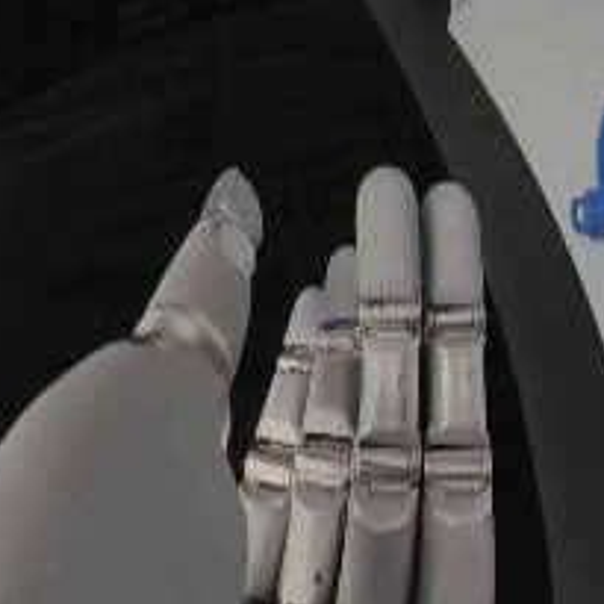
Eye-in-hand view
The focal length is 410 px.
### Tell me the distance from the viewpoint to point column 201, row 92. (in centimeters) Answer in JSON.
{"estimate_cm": 104.4}

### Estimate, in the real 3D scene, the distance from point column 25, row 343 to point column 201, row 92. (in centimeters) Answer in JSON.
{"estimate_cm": 69.4}

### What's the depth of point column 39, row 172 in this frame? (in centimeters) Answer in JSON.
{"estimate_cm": 97.8}

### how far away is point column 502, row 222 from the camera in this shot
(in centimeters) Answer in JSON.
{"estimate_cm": 35.2}

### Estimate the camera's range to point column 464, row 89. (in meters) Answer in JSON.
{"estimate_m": 0.381}

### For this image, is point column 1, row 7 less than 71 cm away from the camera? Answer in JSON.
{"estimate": false}

